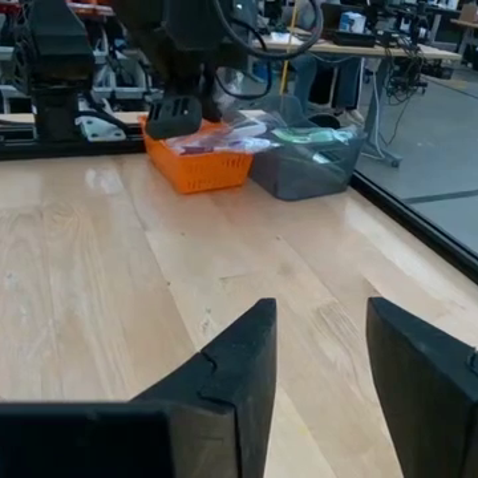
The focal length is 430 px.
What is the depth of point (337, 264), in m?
0.448
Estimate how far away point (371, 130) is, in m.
3.143
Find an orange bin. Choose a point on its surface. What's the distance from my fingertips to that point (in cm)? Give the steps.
Where the fingertips would meet: at (319, 314), depth ≈ 10.9 cm
Orange bin: at (206, 171), depth ≈ 52.0 cm
Ahead = object depth - fingertip depth = 52.0 - 10.9 = 41.1 cm
Right of the fingertips ≈ -9.7 cm
Down from the fingertips ≈ -10.2 cm
Total distance = √(ahead² + right² + down²) = √(41.1² + (-9.7)² + (-10.2)²) = 43.4 cm
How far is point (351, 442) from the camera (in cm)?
27.7
